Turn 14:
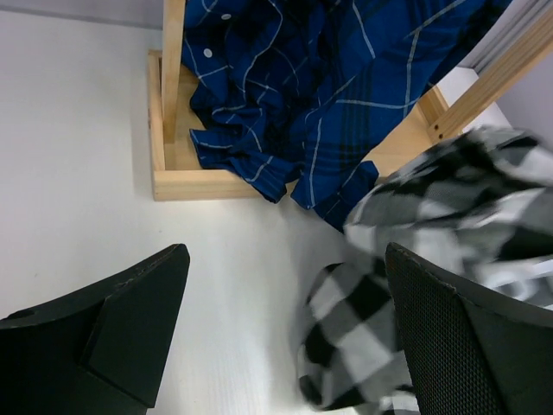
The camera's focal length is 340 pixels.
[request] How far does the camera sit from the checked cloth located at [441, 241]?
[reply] Approx. 27.0cm
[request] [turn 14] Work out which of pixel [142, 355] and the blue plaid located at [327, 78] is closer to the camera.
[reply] Pixel [142, 355]
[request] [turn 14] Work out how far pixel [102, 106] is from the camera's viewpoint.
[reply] Approx. 49.2cm
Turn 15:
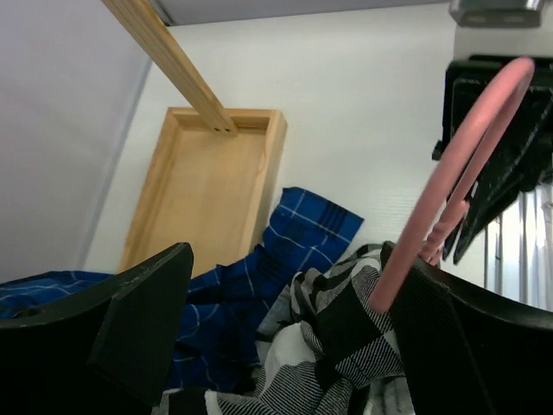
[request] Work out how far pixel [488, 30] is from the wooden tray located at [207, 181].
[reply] Approx. 52.1cm
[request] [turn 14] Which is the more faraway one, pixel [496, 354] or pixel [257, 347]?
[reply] Pixel [257, 347]
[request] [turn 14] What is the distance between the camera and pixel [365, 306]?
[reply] Approx. 33.6cm
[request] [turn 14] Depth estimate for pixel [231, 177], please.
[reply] Approx. 44.0cm
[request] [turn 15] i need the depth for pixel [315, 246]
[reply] Approx. 54.1cm
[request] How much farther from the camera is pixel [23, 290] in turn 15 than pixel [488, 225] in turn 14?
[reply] 7.3cm
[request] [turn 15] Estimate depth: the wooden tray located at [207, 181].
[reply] Approx. 64.3cm
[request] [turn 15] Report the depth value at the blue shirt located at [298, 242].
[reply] Approx. 55.6cm
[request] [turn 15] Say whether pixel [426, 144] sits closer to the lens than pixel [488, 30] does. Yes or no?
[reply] No
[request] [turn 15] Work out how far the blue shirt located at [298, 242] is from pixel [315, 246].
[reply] Approx. 3.1cm
